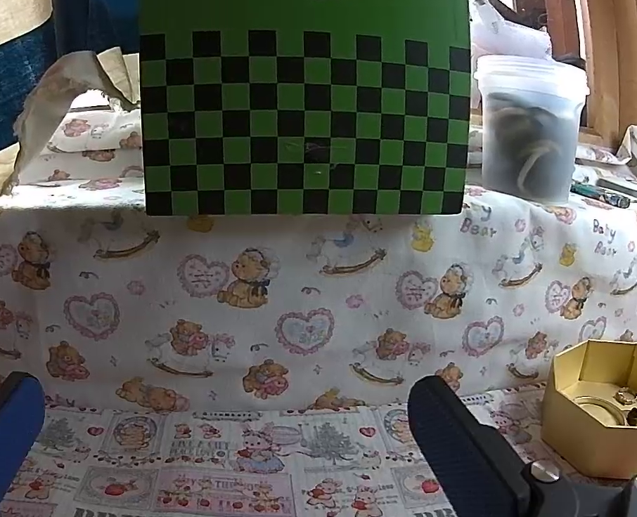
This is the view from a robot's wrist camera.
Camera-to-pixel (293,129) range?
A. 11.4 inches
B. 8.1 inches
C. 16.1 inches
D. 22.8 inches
B. 8.1 inches

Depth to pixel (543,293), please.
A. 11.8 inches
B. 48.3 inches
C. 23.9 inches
A. 11.8 inches

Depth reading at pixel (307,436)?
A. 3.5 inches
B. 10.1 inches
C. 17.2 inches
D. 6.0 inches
B. 10.1 inches

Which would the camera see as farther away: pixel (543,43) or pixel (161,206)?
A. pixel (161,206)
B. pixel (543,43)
B. pixel (543,43)

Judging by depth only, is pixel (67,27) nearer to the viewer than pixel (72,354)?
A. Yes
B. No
A. Yes

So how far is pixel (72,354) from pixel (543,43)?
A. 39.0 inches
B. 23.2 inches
B. 23.2 inches

